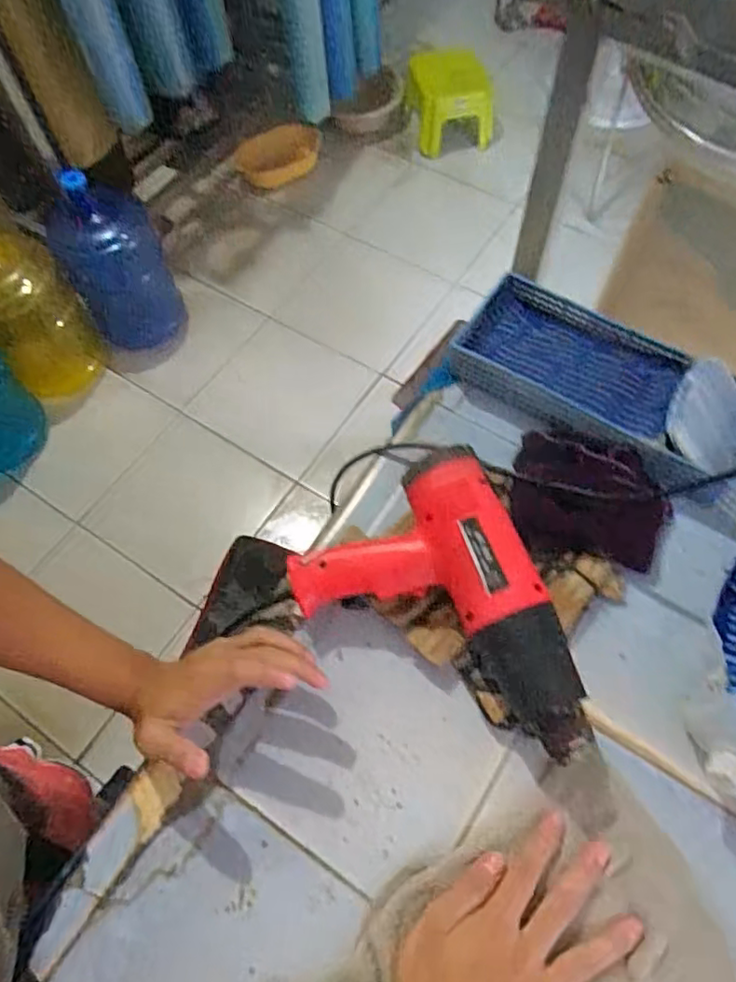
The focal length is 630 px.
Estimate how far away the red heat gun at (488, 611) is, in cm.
50.0
